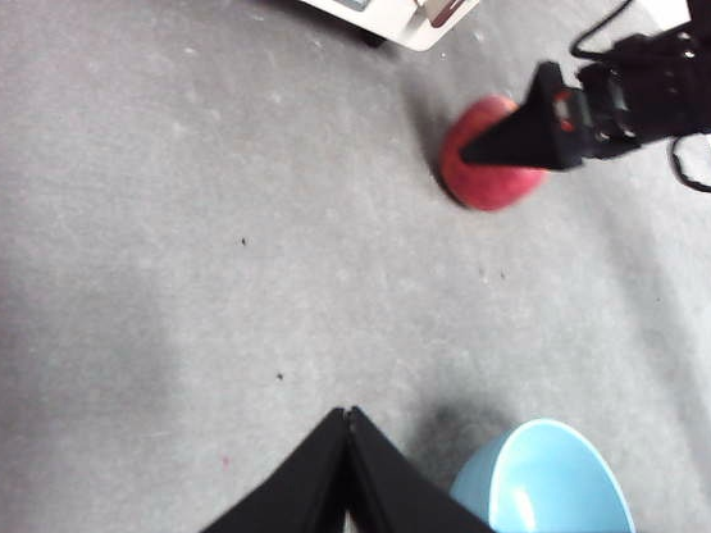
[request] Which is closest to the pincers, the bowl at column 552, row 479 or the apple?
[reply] The bowl
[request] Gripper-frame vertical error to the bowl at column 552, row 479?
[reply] 14.8 cm down
